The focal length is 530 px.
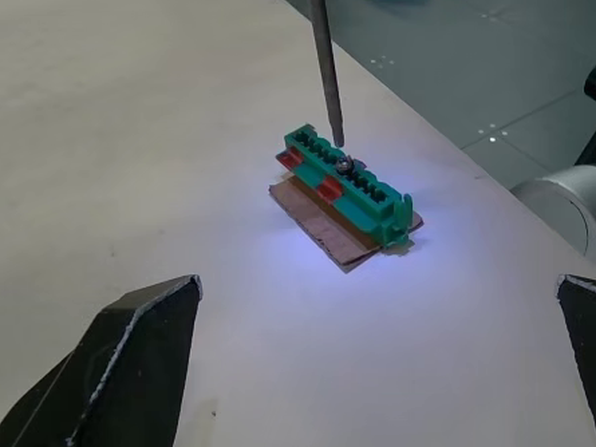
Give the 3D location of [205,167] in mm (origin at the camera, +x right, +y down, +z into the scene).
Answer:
(-32, -19, 187)

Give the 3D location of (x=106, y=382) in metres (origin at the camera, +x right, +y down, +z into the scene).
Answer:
(-0.024, 0.020, 0.067)

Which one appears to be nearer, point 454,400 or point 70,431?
point 70,431

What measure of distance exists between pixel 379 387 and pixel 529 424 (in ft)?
0.109

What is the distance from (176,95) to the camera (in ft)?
0.731

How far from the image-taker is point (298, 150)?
6.76 inches

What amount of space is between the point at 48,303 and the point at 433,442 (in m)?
0.112

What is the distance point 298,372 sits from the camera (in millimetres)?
124

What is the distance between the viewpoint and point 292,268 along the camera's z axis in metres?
0.149

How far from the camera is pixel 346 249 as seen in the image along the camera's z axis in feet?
0.493

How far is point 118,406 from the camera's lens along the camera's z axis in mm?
68

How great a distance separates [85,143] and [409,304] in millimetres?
141

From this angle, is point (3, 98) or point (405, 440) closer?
point (405, 440)

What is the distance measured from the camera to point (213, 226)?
0.166 m

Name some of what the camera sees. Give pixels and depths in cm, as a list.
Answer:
- small green-and-black block (347, 196): 15.8 cm

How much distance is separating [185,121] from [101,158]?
0.034 m

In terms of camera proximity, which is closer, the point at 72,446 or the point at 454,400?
the point at 72,446

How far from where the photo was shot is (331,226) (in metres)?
0.158
